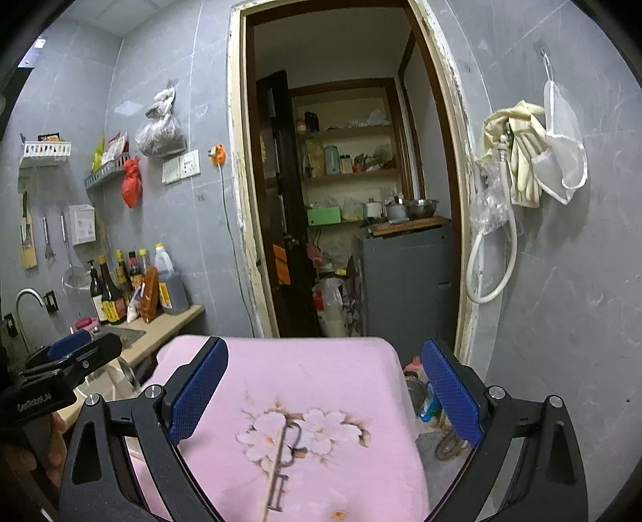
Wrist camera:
[request] Quick one: depth of the spot at (131, 278)?
[reply] 78.2 cm.
[request] What is the depth value of the spot at (470, 389)?
[reply] 6.9 cm.
[request] Range to the spot at (419, 343)?
[reply] 119.6 cm.
[request] how much farther is the spot at (285, 276) compared to the spot at (204, 338)
[reply] 113.7 cm.
[request] Estimate how far from the lens the spot at (395, 113) is.
[reply] 162.2 cm.
[request] dist the spot at (470, 389) to the spot at (204, 338)?
[reply] 55.7 cm.
[request] How far does the spot at (317, 89) lie from the point of view of this shot?
[reply] 164.6 cm.
